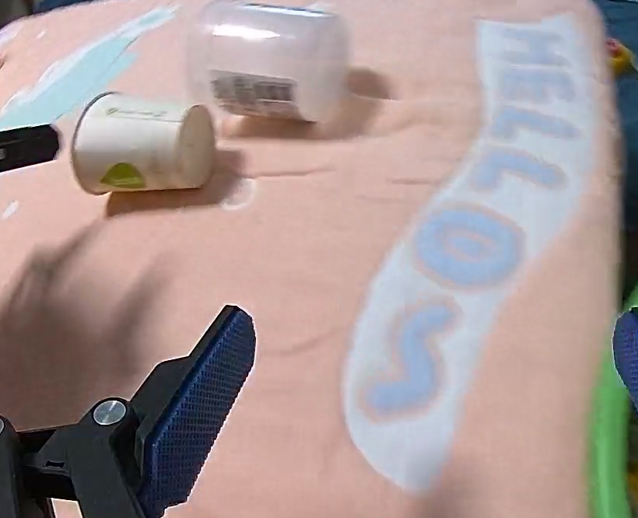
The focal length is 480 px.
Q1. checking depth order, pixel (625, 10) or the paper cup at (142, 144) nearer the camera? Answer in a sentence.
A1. The nearer one is the paper cup at (142, 144).

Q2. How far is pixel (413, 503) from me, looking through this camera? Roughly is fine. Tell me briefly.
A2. Roughly 167 millimetres from the viewpoint.

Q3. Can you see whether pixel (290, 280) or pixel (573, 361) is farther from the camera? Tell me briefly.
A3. Farther: pixel (290, 280)

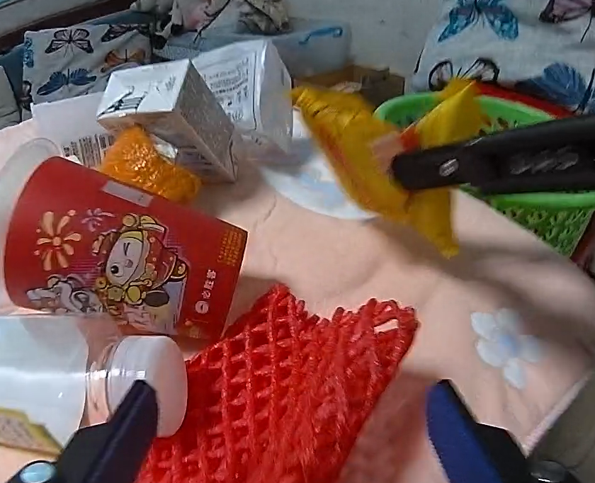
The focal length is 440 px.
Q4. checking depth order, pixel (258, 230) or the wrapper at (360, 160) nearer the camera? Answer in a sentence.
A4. The nearer one is the wrapper at (360, 160).

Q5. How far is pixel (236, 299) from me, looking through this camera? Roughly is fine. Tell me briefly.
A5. Roughly 237 millimetres from the viewpoint.

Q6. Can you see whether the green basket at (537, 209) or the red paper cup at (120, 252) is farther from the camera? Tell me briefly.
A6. Farther: the green basket

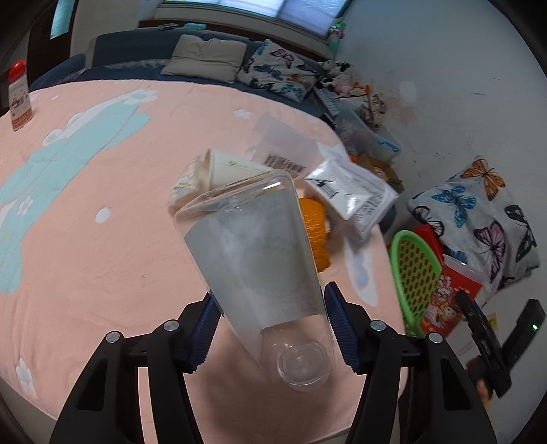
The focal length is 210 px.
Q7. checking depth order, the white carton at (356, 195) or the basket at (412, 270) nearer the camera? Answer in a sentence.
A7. The nearer one is the white carton.

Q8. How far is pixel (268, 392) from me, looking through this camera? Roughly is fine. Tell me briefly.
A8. Roughly 163 millimetres from the viewpoint.

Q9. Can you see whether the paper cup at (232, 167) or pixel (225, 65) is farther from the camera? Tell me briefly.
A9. Farther: pixel (225, 65)

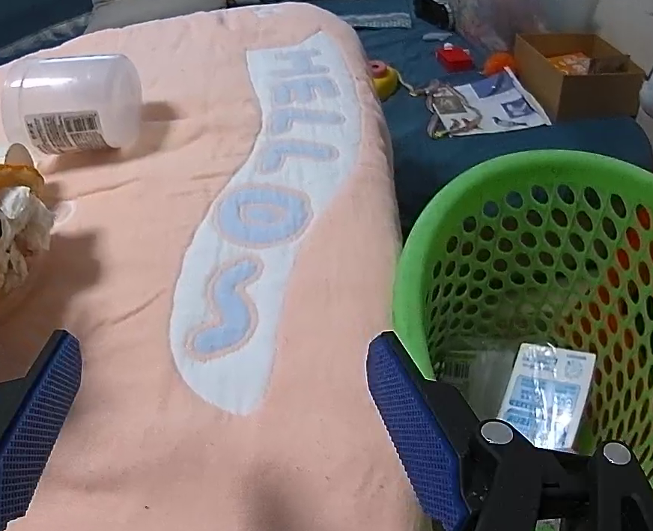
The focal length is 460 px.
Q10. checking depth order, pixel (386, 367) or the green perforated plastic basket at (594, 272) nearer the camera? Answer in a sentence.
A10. The nearer one is pixel (386, 367).

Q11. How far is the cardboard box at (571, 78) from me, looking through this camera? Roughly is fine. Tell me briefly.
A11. Roughly 776 millimetres from the viewpoint.

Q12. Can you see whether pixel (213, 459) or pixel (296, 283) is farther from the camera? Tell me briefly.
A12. Farther: pixel (296, 283)

